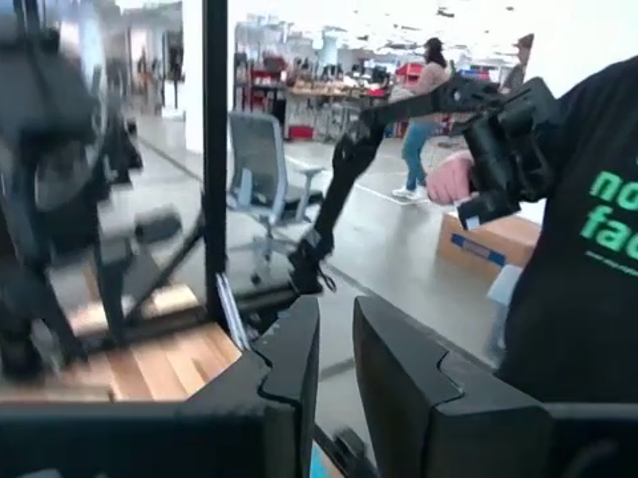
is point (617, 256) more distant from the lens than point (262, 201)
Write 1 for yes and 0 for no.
0
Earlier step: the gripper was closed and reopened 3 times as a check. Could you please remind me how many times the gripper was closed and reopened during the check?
The gripper was closed and reopened 3 times.
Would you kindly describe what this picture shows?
The picture shows a gripper's dark jaws in front of a bright, open workspace with black robot arms, an office chair, a cardboard box, cluttered tables and a few people.
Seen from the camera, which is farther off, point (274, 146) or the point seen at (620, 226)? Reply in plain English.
The farther one is point (274, 146).
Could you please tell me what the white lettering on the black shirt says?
The lettering on the black shirt is actually green, and the visible part reads "no" and "fac".
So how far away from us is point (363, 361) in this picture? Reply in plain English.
I'd say 9.5 centimetres.
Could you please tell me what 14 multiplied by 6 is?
14 multiplied by 6 is 84.
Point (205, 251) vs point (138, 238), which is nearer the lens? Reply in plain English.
The closer one is point (138, 238).
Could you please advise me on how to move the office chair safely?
Hold it by the backrest and roll it slowly, keeping it clear of the robot arms.
